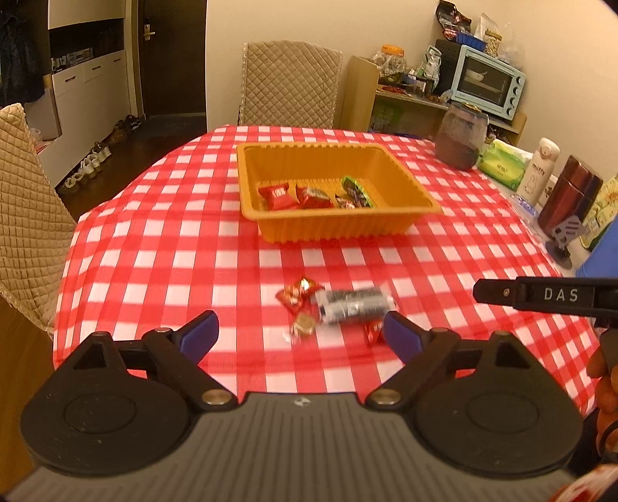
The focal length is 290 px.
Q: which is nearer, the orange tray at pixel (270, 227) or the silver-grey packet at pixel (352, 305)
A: the silver-grey packet
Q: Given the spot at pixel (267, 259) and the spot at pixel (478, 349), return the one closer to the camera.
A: the spot at pixel (478, 349)
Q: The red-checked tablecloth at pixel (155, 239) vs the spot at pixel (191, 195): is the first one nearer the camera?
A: yes
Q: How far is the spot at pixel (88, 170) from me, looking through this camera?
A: about 175.0 cm
